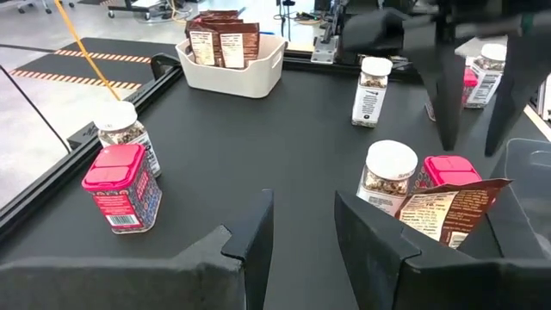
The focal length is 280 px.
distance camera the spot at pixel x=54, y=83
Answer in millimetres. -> 2438 millimetres
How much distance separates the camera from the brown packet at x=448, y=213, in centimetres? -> 24.6 centimetres
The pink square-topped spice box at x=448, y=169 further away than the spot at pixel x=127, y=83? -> no
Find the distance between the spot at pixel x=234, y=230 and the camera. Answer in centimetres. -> 7.2 centimetres
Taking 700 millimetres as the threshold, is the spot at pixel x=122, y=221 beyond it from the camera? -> no
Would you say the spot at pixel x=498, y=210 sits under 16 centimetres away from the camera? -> no
